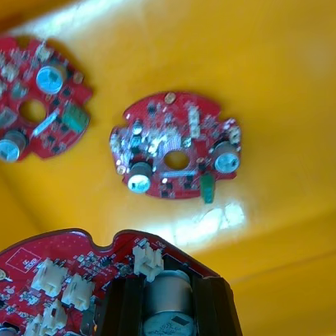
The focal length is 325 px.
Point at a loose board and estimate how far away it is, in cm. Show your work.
Location: (177, 145)
Endpoints: (110, 136), (239, 153)
Size in the image = sqrt((239 - 110)^2 + (153 - 136)^2) = 130 px
Real size ≈ 9.0 cm
Depth = focal length * real size / size in the image = 325 * 9.0 / 130 = 22.5 cm
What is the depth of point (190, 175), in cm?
24.2
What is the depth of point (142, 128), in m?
0.220
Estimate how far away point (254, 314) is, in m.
0.262
